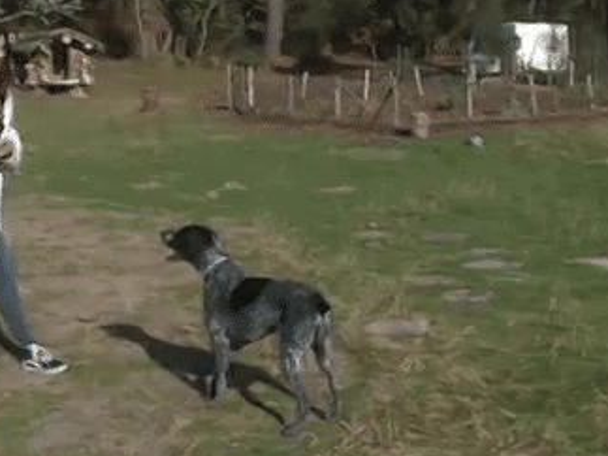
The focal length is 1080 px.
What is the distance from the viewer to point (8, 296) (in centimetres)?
548

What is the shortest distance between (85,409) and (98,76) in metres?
30.6

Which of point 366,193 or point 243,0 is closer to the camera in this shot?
point 366,193

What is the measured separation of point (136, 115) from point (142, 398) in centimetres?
1826

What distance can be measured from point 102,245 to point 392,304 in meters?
3.00

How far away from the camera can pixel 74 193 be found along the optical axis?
1196 centimetres

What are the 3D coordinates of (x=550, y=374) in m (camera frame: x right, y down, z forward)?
(1.27, 0.75, 5.56)

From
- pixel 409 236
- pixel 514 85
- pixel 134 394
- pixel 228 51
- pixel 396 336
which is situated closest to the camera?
pixel 134 394

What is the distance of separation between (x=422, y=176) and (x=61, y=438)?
29.8 ft

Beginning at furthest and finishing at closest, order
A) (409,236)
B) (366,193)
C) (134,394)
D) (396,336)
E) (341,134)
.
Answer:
1. (341,134)
2. (366,193)
3. (409,236)
4. (396,336)
5. (134,394)

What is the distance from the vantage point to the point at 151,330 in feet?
21.1

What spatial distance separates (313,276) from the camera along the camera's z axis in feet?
25.8

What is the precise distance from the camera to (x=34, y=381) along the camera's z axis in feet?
17.9

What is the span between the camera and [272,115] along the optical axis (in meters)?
19.9

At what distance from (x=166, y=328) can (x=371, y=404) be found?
1784 mm

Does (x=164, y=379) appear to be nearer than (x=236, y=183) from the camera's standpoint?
Yes

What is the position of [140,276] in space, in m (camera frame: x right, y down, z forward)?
(-1.19, 0.35, 7.81)

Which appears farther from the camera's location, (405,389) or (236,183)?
(236,183)

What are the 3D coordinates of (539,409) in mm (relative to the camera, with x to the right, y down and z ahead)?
(1094, 844, 5040)

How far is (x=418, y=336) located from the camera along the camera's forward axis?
6.26m

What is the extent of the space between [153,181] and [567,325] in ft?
24.3

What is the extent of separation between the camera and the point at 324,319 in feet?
15.0

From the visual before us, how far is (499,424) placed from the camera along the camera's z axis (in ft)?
16.0
